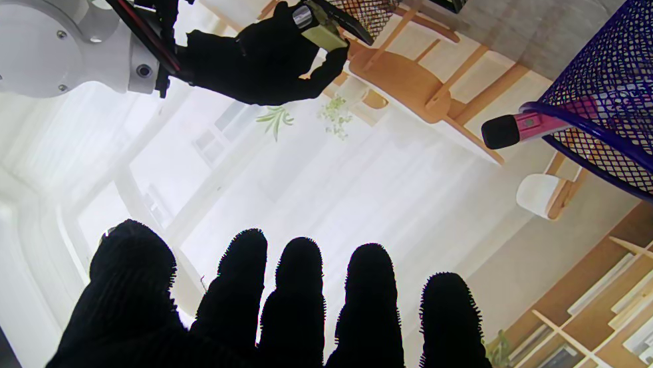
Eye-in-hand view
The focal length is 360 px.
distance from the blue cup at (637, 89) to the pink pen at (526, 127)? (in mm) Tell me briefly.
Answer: Best guess: 45 mm.
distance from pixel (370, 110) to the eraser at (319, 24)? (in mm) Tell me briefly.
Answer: Best guess: 213 mm.
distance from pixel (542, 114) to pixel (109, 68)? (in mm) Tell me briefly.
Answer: Best guess: 313 mm.
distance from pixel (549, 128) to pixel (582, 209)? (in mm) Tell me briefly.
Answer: Best guess: 290 mm.
